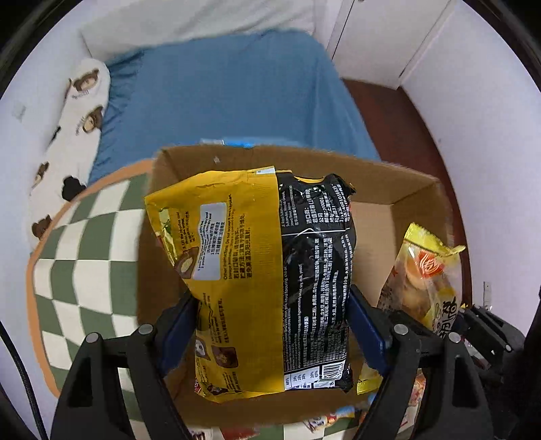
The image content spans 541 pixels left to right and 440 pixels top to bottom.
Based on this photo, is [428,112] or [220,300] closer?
[220,300]

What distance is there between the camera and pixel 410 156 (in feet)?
4.344

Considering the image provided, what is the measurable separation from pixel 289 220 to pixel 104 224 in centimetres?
29.7

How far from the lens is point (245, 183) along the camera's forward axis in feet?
0.330

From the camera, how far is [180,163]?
6.73 inches

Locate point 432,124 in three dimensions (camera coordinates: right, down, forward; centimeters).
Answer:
(146.8, -97.3, 130.7)

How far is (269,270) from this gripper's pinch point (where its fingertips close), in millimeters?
43

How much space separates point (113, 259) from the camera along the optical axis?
21.7cm

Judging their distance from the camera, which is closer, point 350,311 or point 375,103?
point 350,311

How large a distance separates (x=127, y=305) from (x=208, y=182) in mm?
221

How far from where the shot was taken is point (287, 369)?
9.1 cm

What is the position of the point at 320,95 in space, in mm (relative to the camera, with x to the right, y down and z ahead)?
(196, -562, 724)

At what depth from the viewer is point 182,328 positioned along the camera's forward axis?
0.259ft

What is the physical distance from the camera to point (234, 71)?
2.406 feet

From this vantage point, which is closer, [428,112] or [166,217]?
[166,217]

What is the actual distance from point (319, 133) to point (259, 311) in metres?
0.723

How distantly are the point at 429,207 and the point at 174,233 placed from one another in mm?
306

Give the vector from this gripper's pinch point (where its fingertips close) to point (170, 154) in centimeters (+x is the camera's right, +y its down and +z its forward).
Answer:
(-9.3, -10.3, 3.2)

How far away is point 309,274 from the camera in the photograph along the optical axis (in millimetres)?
93

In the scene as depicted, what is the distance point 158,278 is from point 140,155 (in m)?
0.700

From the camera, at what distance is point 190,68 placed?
2.369 ft

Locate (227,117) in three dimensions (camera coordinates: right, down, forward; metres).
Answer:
(-0.174, -0.421, 0.682)

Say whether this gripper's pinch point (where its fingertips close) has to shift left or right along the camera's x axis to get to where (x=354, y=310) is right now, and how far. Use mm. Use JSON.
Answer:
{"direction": "right", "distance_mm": 40}

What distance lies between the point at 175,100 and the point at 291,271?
0.923m

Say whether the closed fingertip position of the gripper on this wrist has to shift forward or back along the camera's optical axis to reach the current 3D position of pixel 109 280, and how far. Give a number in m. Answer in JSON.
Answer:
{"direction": "forward", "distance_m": 0.077}
